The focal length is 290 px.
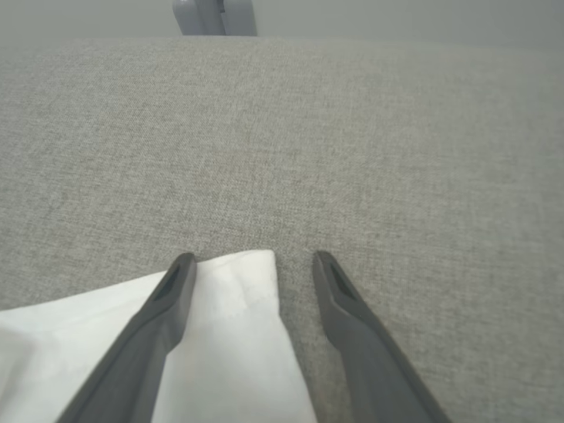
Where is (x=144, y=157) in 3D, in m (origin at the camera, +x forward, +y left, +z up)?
(0.124, 0.061, 0.024)

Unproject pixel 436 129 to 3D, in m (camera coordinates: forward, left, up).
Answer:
(0.126, -0.063, 0.034)

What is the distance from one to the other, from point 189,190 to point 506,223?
114mm

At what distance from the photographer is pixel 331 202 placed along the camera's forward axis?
4.37 inches

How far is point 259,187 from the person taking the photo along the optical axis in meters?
0.115

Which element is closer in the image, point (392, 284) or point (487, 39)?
point (392, 284)

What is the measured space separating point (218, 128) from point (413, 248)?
0.093m

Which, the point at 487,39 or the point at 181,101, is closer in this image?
the point at 181,101

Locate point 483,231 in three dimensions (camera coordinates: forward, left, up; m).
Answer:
(0.104, -0.067, -0.007)

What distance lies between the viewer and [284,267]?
10.1 cm

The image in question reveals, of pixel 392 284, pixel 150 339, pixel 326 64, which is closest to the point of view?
pixel 150 339

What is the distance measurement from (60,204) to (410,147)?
0.482ft

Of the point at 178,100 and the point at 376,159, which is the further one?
the point at 178,100

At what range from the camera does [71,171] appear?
0.399 ft

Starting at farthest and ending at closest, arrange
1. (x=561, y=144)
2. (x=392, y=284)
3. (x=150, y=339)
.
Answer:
(x=561, y=144) → (x=392, y=284) → (x=150, y=339)

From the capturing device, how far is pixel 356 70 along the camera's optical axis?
147 millimetres

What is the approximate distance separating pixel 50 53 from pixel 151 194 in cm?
15.7

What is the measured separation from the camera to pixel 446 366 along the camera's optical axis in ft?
0.284

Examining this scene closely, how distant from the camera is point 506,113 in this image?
0.128 meters

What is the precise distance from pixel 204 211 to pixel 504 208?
0.107 metres

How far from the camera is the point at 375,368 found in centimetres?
6.7

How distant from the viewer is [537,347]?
88 millimetres

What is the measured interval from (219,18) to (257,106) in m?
0.395
